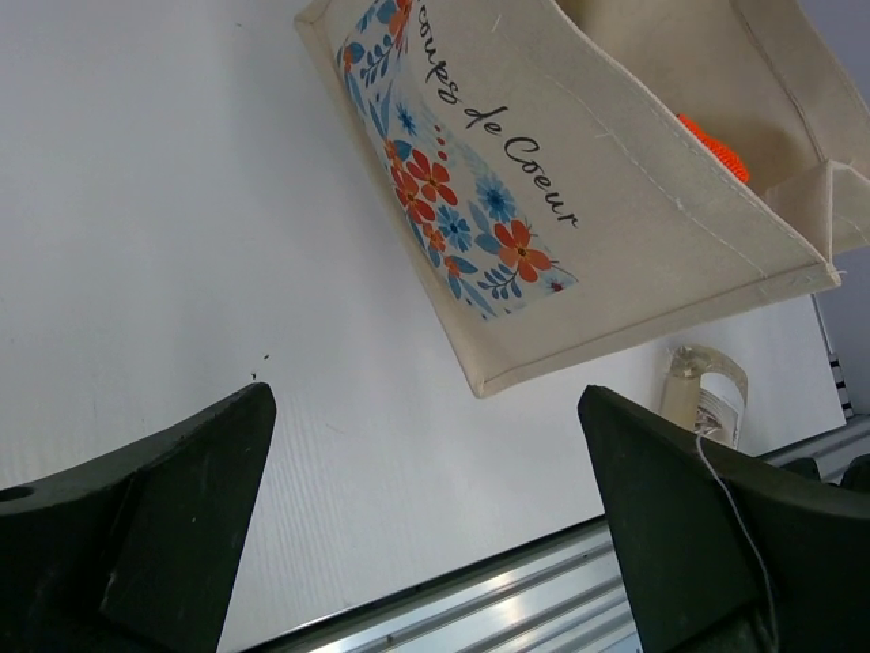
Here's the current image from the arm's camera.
axial distance tip to the bag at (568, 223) (cm) = 13.0
the bag left-right relation to gripper = right
